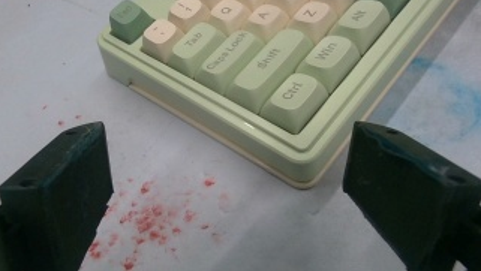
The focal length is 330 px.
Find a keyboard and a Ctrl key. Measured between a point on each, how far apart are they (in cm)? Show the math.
Keyboard: pixel (271, 62), depth ≈ 13.4 cm
Ctrl key: pixel (298, 99), depth ≈ 12.2 cm
Gap in the image plane ≈ 2.0 cm
Depth gap = 13.4 - 12.2 = 1.2 cm
Distance = √(gap in the image plane² + depth gap²) = √(2.0² + 1.2²) = 2.3 cm
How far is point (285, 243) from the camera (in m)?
0.127
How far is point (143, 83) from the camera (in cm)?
17.6
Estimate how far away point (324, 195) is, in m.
0.132
